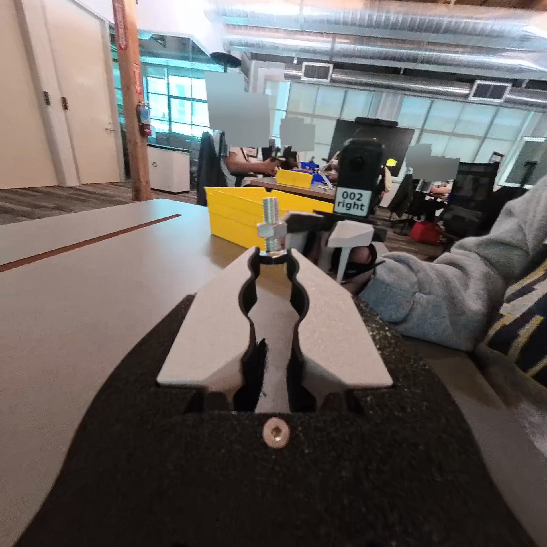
How far into the scene is the surface at column 364, row 284, counting from the camera in m? Roughly is fine. Tell me briefly. -> 0.3 metres from the camera.
Depth check: which is nearer the camera, the surface at column 344, row 162 or the surface at column 62, row 17? Tell me briefly. -> The surface at column 344, row 162 is the nearer one.
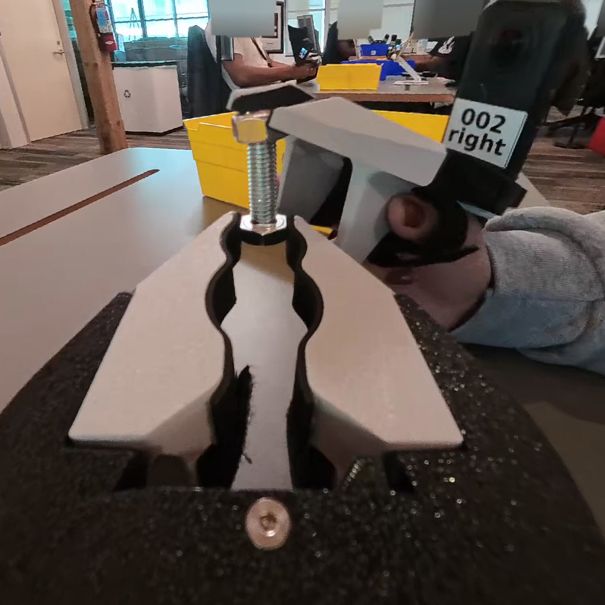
How far into the scene is the surface at column 19, row 316, counting from the camera in m? Roughly is fine. Tell me briefly. -> 0.3 metres from the camera.
Depth check: which is nearer the camera, the surface at column 186, row 278 or the surface at column 526, row 130? Tell me briefly. -> The surface at column 186, row 278 is the nearer one.
